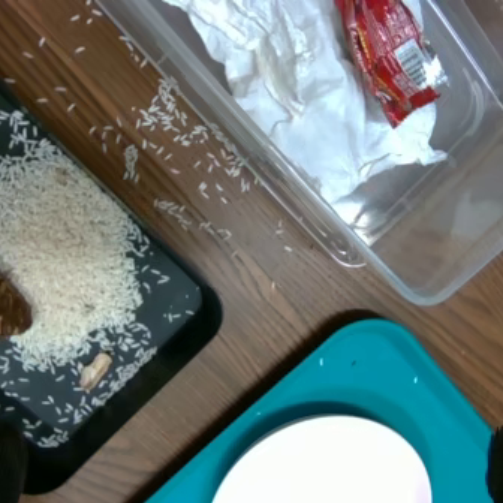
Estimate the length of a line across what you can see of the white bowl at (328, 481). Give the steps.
Actual span ≈ 16.6 cm
Opposite edges: (226, 477), (427, 477)
Span in pixels = 427 - 226 = 201 px
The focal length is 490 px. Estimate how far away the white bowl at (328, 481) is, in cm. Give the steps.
Depth = focal length × actual span / span in pixels = 490 × 16.6 / 201 = 40.5 cm
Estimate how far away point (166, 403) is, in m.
0.360
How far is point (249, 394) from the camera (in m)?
0.371
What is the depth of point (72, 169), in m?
0.312
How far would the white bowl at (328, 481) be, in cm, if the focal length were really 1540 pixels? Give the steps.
Depth = focal length × actual span / span in pixels = 1540 × 16.6 / 201 = 127.2 cm
